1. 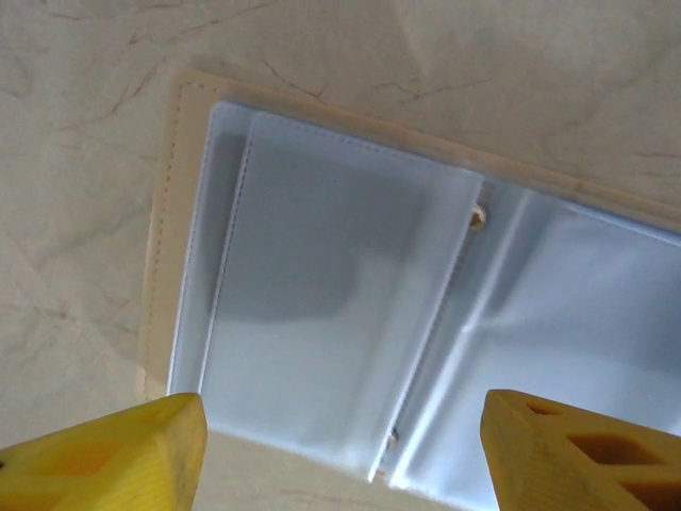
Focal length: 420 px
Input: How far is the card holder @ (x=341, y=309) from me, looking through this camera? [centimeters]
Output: Around 11.2 centimeters.
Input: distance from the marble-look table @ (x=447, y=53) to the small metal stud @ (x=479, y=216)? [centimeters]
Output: Around 3.8 centimeters.
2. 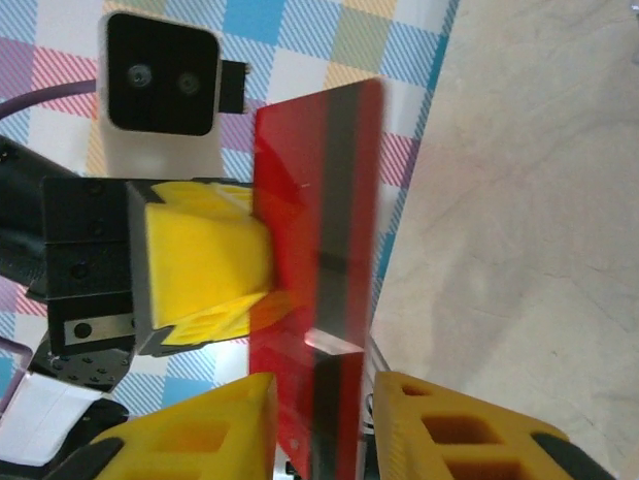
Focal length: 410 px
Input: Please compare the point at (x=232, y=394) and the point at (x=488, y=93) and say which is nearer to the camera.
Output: The point at (x=232, y=394).
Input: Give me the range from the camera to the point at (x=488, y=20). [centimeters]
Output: Around 50.3 centimeters.
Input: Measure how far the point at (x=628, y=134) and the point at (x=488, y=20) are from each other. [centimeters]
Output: Around 29.8 centimeters.
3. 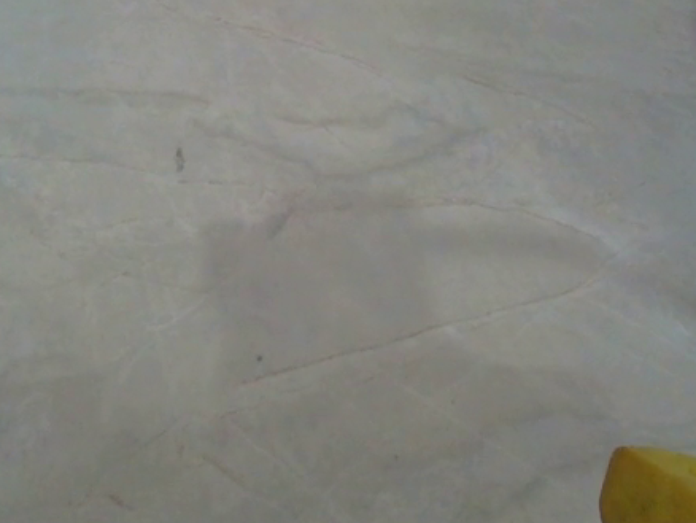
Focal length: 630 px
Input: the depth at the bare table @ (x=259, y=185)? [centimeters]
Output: Around 19.8 centimeters.
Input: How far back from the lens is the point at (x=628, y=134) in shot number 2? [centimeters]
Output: Around 28.2 centimeters.
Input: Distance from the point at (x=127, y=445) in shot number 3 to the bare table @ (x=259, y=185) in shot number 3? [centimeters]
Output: Around 9.0 centimeters.
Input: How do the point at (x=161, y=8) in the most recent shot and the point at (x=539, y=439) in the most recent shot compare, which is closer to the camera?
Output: The point at (x=539, y=439) in the most recent shot.
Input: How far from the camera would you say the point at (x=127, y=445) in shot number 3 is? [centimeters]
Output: Around 14.4 centimeters.
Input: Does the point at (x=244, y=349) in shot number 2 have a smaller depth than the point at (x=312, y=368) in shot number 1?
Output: No.
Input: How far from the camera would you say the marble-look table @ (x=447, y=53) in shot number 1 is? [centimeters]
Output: Around 9.6 centimeters.
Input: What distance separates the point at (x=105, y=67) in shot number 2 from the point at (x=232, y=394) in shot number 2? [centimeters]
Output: Around 13.1 centimeters.
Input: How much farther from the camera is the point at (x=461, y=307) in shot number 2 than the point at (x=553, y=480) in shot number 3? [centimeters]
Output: 29.2 centimeters.
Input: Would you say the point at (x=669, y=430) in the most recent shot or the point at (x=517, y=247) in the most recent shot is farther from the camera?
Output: The point at (x=517, y=247) in the most recent shot.
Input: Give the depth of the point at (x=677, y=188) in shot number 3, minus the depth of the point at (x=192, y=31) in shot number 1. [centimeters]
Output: 11.5 centimeters.
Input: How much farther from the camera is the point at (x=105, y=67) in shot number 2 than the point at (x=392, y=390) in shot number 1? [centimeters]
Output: 3.1 centimeters.
